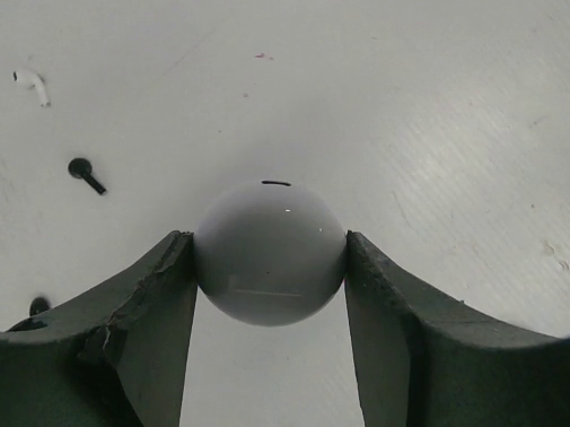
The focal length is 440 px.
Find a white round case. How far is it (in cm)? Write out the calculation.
Location: (269, 252)
Opposite edges: (194, 253), (345, 253)
Span in the image = 345 - 194 = 151 px
True span: about 4.6 cm
Distance from the camera = focal length * true span / span in the image = 440 * 4.6 / 151 = 13.4 cm
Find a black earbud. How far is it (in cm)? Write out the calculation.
Location: (85, 173)
Opposite edges: (72, 160), (104, 193)
Span in the image = sqrt((104 - 72)^2 + (193 - 160)^2) = 46 px
True span: about 3.3 cm
Distance from the camera = focal length * true span / span in the image = 440 * 3.3 / 46 = 31.6 cm
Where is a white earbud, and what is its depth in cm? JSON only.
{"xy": [32, 85], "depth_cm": 32.5}
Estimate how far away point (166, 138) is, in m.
0.308
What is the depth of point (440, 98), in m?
0.274
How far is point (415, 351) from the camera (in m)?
0.076
